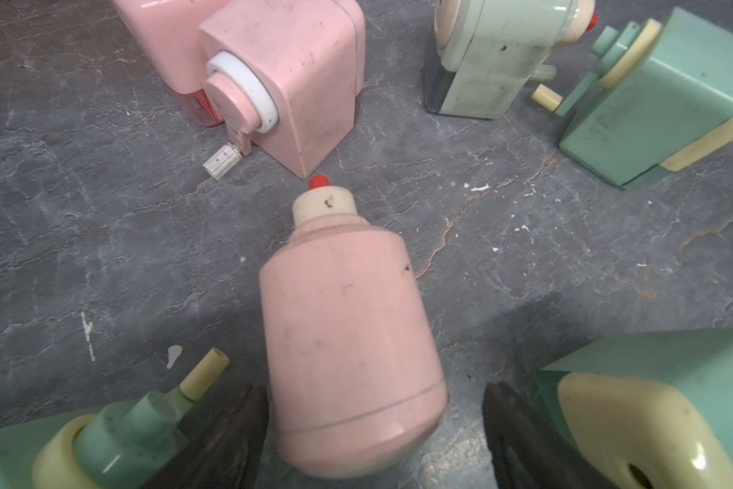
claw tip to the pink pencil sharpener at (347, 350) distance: 2.6 centimeters
